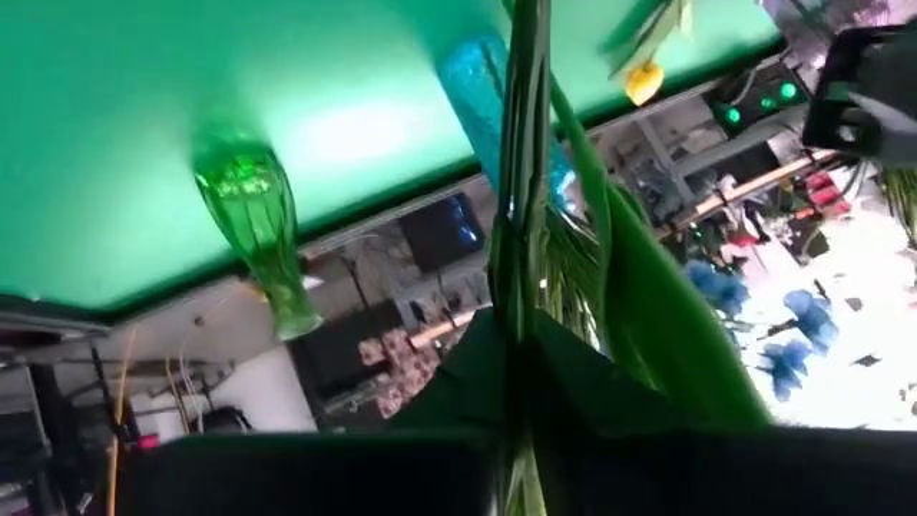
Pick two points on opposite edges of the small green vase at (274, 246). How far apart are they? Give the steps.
Physical span ~ 14.8 cm
Opposite edges: (218, 133), (315, 327)
Apparent span = sqrt((315 - 218)**2 + (327 - 133)**2) = 217 px
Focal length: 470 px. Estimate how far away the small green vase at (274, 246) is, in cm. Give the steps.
Distance from the camera = focal length * physical span / apparent span = 470 * 14.8 / 217 = 32.1 cm
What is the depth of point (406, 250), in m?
3.206
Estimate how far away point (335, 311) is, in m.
3.313
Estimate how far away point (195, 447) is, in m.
0.035
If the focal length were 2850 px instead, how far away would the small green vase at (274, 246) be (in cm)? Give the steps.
Distance from the camera = focal length * physical span / apparent span = 2850 * 14.8 / 217 = 194.4 cm
